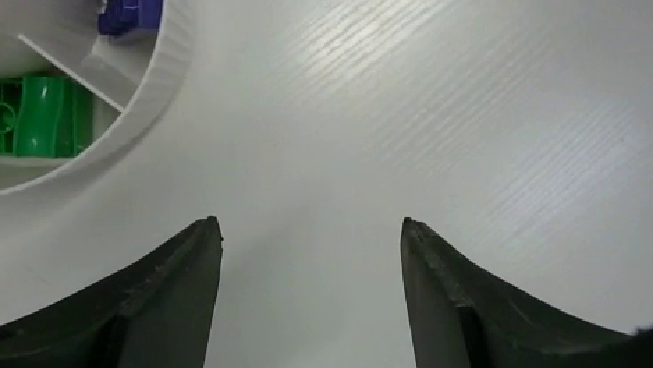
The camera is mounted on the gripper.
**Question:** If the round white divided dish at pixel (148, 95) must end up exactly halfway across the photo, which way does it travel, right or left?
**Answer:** Right.

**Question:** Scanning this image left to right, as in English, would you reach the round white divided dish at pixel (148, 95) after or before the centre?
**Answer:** Before.

